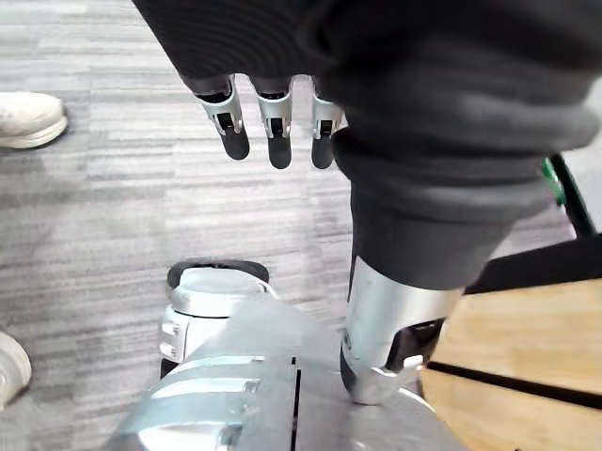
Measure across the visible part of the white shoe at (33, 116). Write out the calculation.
Physical size ≈ 11.6 cm
Opposite edges: (33, 93), (33, 147)
Apparent size = 147 - 93 = 54 px
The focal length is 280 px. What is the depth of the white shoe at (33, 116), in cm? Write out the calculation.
Distance = focal length × physical size / apparent size = 280 × 11.6 / 54 = 60.1 cm
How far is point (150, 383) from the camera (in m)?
0.52
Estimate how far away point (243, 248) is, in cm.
61.9
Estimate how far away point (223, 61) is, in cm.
8.1
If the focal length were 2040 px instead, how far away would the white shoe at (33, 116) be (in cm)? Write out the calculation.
Distance = focal length × physical size / apparent size = 2040 × 11.6 / 54 = 438.2 cm
